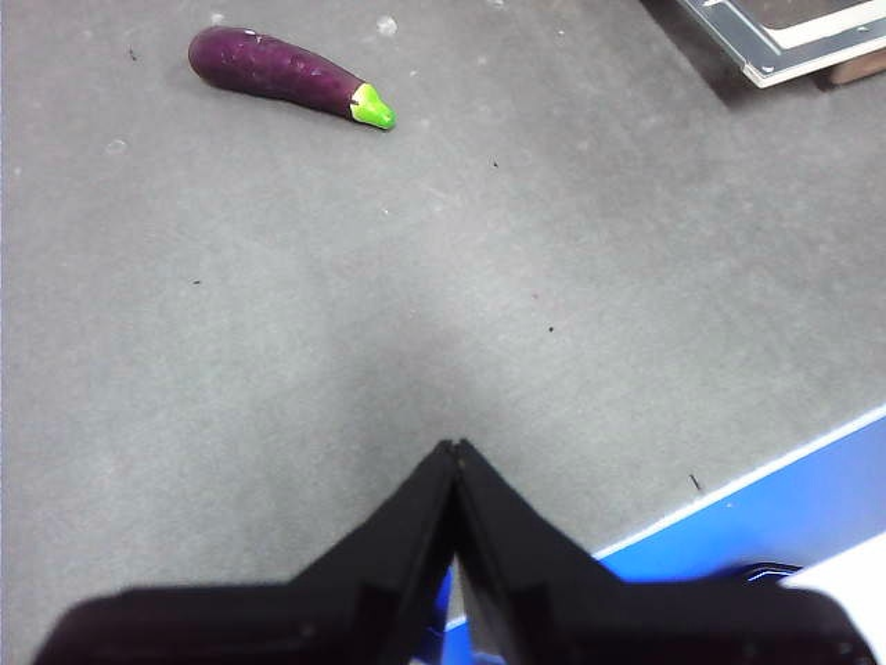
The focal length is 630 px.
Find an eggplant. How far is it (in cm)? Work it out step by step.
Location: (288, 72)
Edge pixels: (188, 47), (381, 96)
Size in the image = √((381 − 188)² + (96 − 47)²) = 199 px
True size ≈ 15.3 cm
Depth = focal length × true size ÷ size in the image = 630 × 15.3 ÷ 199 = 48.4 cm
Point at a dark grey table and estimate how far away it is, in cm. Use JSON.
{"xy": [278, 306], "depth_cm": 39.8}
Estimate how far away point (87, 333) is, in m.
0.40
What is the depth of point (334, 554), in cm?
8.5
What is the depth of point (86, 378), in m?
0.38
